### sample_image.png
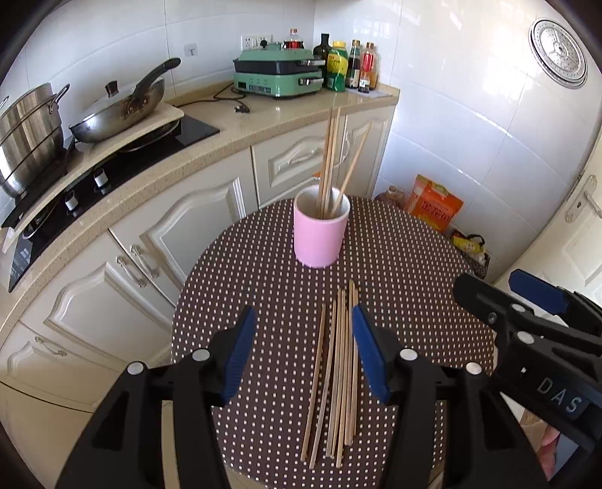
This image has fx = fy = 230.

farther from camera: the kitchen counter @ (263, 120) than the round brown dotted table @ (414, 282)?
Yep
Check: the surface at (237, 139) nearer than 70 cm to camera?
Yep
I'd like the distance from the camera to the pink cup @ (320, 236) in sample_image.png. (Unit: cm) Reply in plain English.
The pink cup @ (320, 236) in sample_image.png appears at a camera distance of 34.3 cm.
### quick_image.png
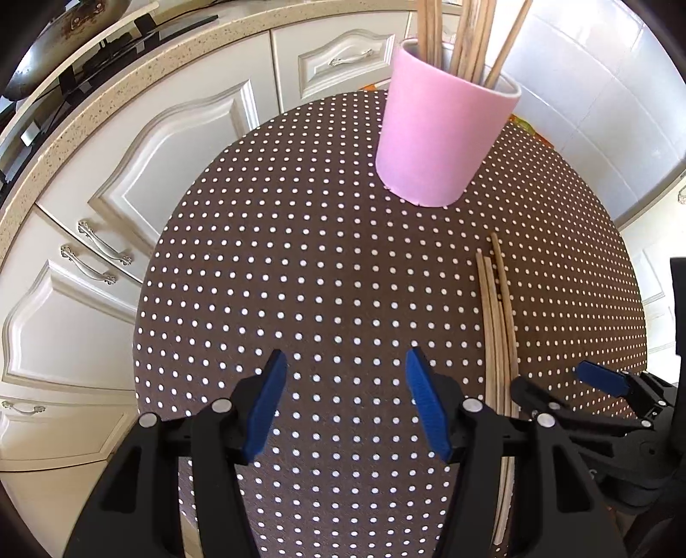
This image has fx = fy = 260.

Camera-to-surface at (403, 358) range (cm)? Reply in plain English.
The camera sees the surface at (403, 358) at a depth of 16.1 cm.
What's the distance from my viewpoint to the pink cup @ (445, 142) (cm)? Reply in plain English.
In this image, the depth of the pink cup @ (445, 142) is roughly 13.5 cm.
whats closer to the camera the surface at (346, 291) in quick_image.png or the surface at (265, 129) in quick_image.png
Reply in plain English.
Of the surface at (346, 291) in quick_image.png and the surface at (265, 129) in quick_image.png, the one in front from the camera's view is the surface at (346, 291) in quick_image.png.
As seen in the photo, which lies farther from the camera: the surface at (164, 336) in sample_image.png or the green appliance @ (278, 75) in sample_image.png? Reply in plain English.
For the surface at (164, 336) in sample_image.png versus the green appliance @ (278, 75) in sample_image.png, the deeper object is the surface at (164, 336) in sample_image.png.
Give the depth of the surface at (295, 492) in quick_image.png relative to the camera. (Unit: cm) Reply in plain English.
Along the camera's viewing axis, the surface at (295, 492) in quick_image.png is 12.8 cm out.
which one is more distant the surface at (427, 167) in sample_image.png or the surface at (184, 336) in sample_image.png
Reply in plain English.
Ranking the surface at (427, 167) in sample_image.png and the surface at (184, 336) in sample_image.png by depth, the farther comes out as the surface at (427, 167) in sample_image.png.
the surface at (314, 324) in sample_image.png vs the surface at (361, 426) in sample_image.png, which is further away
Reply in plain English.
In terms of distance to the camera, between the surface at (314, 324) in sample_image.png and the surface at (361, 426) in sample_image.png the larger belongs to the surface at (314, 324) in sample_image.png.
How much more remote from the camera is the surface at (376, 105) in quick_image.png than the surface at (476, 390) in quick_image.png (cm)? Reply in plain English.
The surface at (376, 105) in quick_image.png is more remote from the camera than the surface at (476, 390) in quick_image.png by 9.0 cm.
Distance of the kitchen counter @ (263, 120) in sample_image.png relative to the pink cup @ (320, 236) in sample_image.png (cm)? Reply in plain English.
In the real scene, the pink cup @ (320, 236) in sample_image.png and the kitchen counter @ (263, 120) in sample_image.png are separated by 45.4 cm, point to point.
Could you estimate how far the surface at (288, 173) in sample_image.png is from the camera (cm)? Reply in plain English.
The range from the camera to the surface at (288, 173) in sample_image.png is 75.3 cm.
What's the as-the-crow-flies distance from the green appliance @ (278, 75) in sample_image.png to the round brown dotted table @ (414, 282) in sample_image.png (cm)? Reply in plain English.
The green appliance @ (278, 75) in sample_image.png and the round brown dotted table @ (414, 282) in sample_image.png are 75.2 cm apart.
